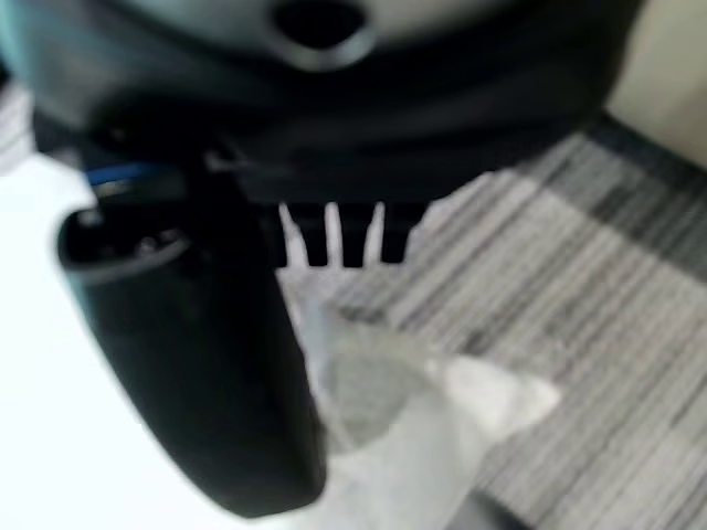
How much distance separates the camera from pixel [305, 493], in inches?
Somewhere near 4.1 in.
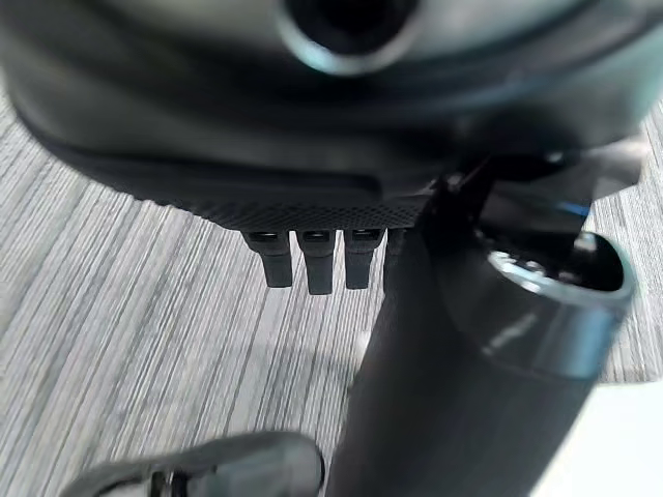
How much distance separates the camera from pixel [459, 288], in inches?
Somewhere near 2.3 in.
